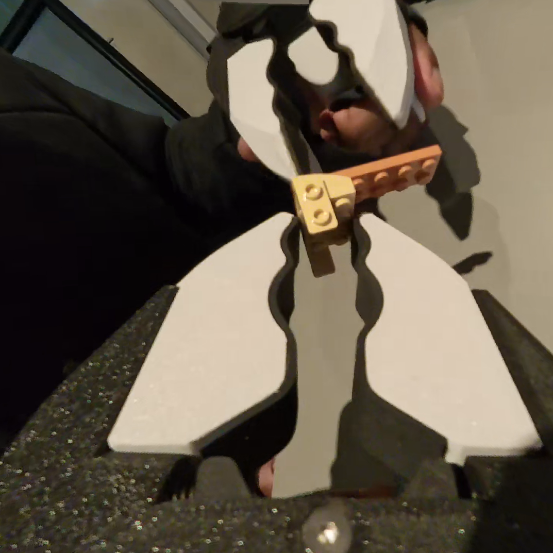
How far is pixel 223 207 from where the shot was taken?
0.362 metres

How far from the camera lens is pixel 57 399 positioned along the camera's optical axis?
0.076m

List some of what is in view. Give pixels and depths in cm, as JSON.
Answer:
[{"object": "plate", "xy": [399, 168], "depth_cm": 12.4}]

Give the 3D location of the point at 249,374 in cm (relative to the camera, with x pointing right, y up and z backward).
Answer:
(-0.4, -1.7, -7.7)

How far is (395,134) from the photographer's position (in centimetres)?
23.0

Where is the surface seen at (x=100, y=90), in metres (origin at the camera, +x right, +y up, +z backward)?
(-0.313, 0.347, -0.785)

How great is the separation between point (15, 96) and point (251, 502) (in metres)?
0.344

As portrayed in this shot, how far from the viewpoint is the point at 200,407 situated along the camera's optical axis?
0.072m

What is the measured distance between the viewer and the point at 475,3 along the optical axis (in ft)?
0.945

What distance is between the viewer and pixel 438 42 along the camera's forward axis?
0.297 metres

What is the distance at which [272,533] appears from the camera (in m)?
0.052

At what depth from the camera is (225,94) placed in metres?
0.188
